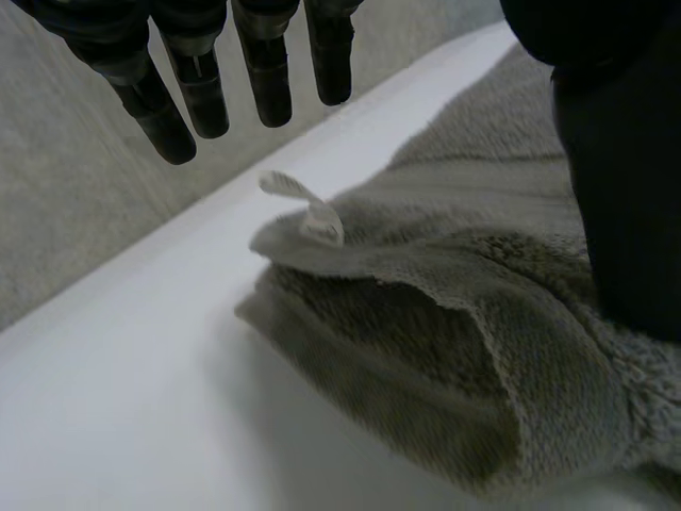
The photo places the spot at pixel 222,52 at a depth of 61 centimeters.
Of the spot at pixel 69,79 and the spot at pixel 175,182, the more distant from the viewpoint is the spot at pixel 175,182.
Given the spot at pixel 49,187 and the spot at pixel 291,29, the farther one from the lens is the spot at pixel 291,29.
